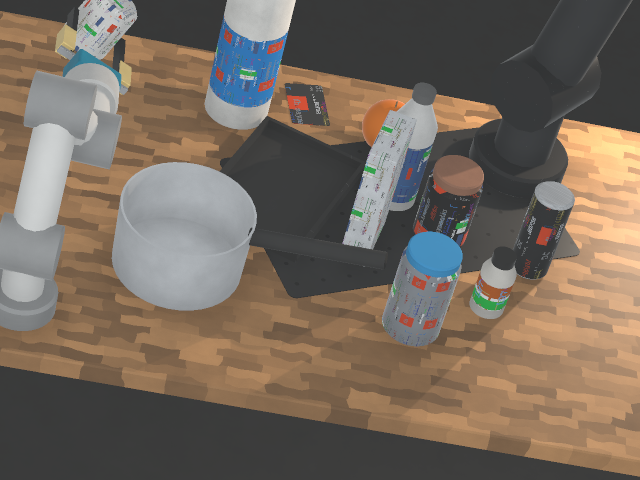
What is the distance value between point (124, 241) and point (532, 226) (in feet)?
1.74

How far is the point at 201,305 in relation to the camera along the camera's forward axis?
8.575ft

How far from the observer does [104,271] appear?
2.63m

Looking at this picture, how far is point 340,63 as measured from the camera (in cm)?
442.5

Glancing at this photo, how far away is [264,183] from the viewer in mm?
2806

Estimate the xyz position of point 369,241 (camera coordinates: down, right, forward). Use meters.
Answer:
(0.002, 0.063, 2.704)

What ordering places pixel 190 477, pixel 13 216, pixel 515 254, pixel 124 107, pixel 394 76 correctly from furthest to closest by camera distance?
pixel 394 76, pixel 190 477, pixel 124 107, pixel 515 254, pixel 13 216

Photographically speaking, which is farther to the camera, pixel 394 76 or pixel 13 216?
pixel 394 76

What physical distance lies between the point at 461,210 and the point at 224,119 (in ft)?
1.20

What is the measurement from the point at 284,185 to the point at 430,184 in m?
0.21

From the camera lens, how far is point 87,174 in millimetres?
2755

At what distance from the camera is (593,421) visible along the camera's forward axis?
103.07 inches

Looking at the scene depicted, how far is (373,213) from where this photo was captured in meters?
2.67

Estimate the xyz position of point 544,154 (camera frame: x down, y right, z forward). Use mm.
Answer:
(-116, 306, 2888)

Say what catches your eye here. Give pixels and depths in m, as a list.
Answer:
- can (542,229): 2.716 m

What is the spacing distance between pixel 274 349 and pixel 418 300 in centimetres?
18.6

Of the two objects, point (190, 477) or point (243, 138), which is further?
point (190, 477)

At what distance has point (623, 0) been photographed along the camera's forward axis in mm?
2675
